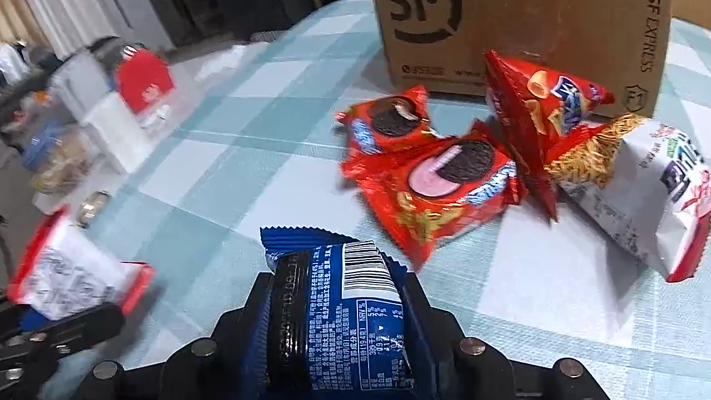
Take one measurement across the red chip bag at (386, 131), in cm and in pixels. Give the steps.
True size ≈ 5.3 cm
Endpoints: (347, 144), (429, 119)
Size in pixels = √((429 - 347)² + (144 - 119)²) = 86 px
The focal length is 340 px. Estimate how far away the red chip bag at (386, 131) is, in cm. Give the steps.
Depth = focal length × true size / size in pixels = 340 × 5.3 / 86 = 21.0 cm
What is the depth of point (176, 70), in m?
0.91
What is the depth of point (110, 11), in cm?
253.3
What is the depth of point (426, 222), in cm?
15.8
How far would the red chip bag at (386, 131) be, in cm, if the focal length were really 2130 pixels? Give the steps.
Depth = focal length × true size / size in pixels = 2130 × 5.3 / 86 = 131.3 cm
